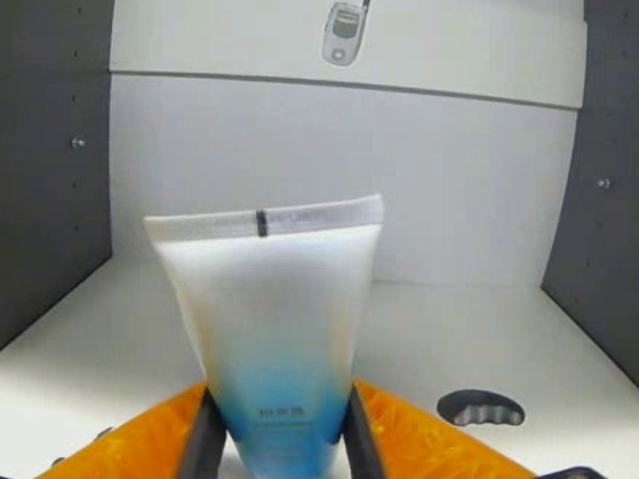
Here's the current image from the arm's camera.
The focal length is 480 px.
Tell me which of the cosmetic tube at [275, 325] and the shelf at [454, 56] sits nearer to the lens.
The cosmetic tube.
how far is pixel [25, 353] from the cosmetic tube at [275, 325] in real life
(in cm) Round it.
Approximately 19 cm.
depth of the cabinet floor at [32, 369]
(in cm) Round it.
Approximately 20 cm.
